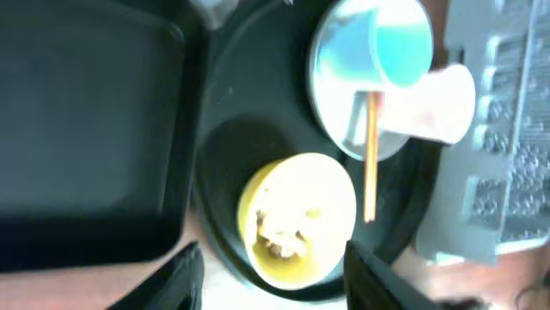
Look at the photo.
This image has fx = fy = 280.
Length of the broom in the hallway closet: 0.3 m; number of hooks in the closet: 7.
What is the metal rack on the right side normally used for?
A rack like that is normally used to hold dishes or kitchen items, often while they drain and dry.

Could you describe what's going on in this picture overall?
This is a blurry view looking down on a table with several kitchen-type items, with dark gripper tips at the bottom edge. A black rectangular tray is on the left, and a round dark tray in the middle carries a yellow bowl and some stacked cups and dishes. A silvery-grey slotted object stands on the right.

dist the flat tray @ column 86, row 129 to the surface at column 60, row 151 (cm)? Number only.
2.2

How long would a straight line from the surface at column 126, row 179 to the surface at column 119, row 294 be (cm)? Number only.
9.5

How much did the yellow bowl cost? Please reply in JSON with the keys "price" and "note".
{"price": null, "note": "The photo doesn't show what the bowl cost, so I can't tell."}

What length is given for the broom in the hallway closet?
The broom in the hallway closet is listed as 0.3 m long.

